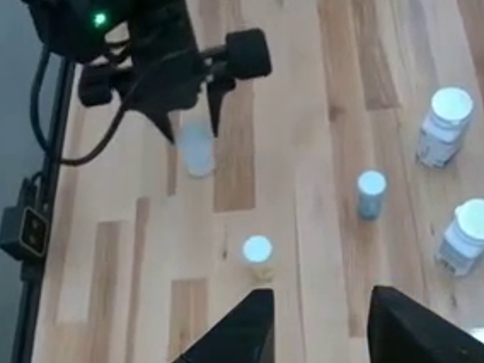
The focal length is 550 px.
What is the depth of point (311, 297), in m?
0.553
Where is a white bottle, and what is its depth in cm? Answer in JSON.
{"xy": [447, 120], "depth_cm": 52.8}
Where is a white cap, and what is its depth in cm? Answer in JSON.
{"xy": [258, 246], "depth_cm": 51.6}
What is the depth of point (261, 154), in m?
0.634
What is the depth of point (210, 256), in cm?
58.5
